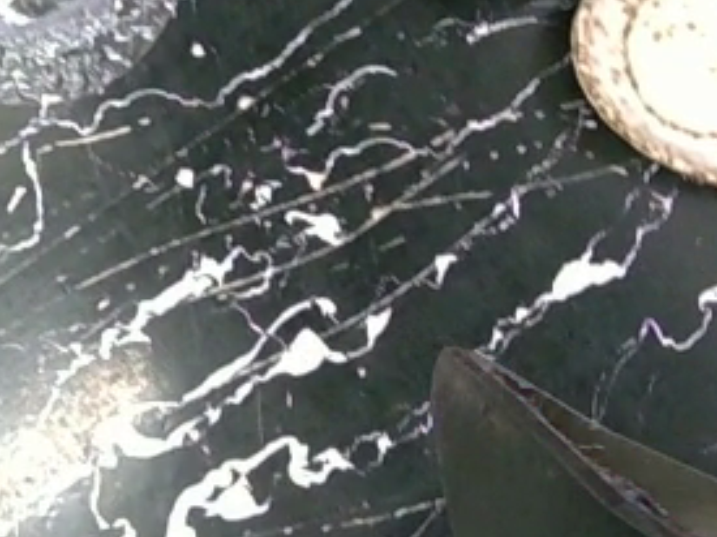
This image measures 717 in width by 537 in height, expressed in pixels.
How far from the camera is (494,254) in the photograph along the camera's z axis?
402 millimetres

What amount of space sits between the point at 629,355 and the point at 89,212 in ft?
0.698

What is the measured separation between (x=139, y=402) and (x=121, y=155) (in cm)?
9.4

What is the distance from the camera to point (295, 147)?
38.9 cm

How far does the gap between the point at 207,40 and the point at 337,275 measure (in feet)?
0.335

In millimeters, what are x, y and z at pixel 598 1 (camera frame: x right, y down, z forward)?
(87, -99, 393)

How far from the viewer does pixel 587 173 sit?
1.334ft

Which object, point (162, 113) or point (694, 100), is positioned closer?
point (162, 113)

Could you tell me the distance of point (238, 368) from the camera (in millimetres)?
388

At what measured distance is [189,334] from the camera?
1.261 ft

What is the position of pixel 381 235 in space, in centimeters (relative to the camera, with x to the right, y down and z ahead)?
(0.8, -1.3, 39.5)

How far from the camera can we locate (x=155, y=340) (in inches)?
15.06

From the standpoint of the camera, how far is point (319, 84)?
39.0cm

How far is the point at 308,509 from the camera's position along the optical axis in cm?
39.3

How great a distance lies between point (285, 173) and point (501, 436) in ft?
0.905

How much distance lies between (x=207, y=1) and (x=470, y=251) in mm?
138

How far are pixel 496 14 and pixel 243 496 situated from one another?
0.681 feet

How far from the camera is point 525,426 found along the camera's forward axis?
0.379 feet

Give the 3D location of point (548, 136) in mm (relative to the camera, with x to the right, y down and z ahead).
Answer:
(71, -50, 404)
